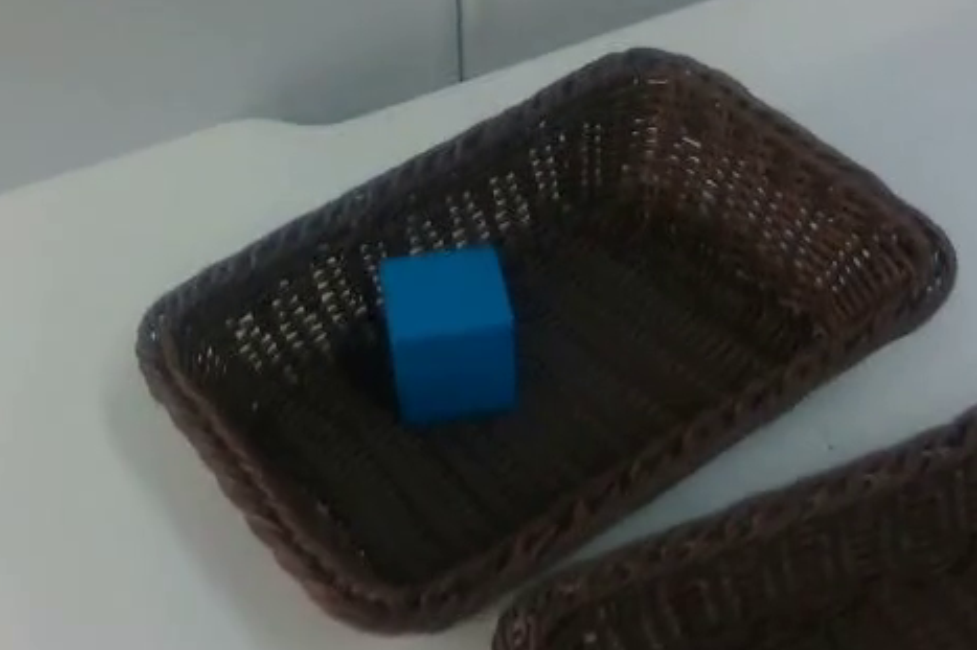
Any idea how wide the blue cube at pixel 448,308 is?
49 millimeters

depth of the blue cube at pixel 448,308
507 millimeters

